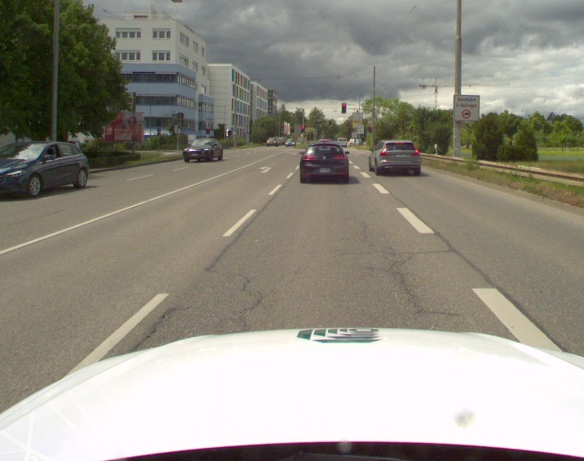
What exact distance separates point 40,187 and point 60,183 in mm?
1208

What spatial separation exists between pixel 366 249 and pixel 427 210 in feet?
12.9

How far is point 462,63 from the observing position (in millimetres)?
22657

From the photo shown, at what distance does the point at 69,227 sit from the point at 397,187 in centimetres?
963

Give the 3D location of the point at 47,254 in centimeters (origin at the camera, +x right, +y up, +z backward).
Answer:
(-329, -28, -723)

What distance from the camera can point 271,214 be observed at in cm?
1063

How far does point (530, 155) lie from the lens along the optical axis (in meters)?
47.2

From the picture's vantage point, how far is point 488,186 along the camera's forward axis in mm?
14972

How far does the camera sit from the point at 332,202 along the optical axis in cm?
1219

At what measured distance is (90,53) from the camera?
111ft

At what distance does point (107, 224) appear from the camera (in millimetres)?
9642

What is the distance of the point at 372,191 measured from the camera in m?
14.6

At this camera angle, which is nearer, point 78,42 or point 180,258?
point 180,258

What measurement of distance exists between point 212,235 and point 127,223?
223cm

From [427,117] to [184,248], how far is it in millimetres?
25808

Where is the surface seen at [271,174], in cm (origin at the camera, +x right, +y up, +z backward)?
(-84, 247, -2212)

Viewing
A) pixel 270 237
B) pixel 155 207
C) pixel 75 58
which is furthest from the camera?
pixel 75 58

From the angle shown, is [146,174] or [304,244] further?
[146,174]

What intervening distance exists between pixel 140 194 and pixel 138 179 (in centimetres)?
635

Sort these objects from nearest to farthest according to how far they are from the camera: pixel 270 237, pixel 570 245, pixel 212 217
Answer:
pixel 570 245 < pixel 270 237 < pixel 212 217

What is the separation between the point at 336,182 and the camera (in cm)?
1779

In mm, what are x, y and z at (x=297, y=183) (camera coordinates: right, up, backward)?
(233, 1662, -17735)

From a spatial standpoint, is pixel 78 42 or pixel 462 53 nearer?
pixel 462 53
